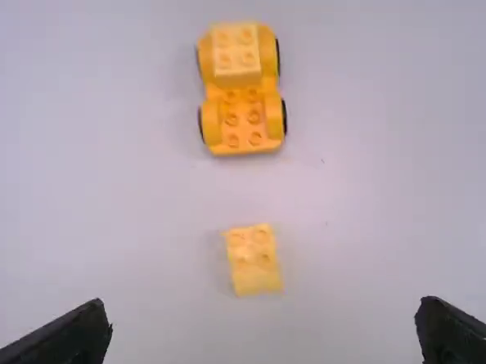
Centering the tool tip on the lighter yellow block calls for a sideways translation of 18 millimeters to the left.
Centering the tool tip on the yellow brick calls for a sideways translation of 6 millimeters to the left.
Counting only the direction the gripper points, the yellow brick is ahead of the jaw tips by 102 millimeters.
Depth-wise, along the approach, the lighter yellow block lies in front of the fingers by 167 millimeters.
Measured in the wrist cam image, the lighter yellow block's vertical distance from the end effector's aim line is 68 millimeters up.
